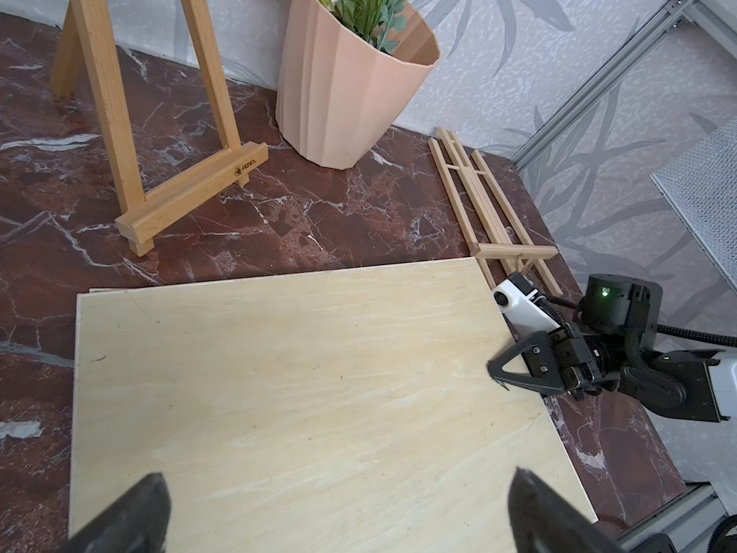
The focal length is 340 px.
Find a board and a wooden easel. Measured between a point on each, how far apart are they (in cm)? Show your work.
Board: at (310, 402), depth ≈ 32.8 cm
Wooden easel: at (86, 46), depth ≈ 24.4 cm
Offset in the image plane ≈ 30.4 cm
Depth offset = 32.8 - 24.4 = 8.4 cm
Total distance = sqrt(offset in the image plane^2 + depth offset^2) = sqrt(30.4^2 + 8.4^2) = 31.5 cm
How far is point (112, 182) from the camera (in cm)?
37.3
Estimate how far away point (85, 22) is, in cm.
23.4
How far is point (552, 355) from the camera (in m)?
0.390
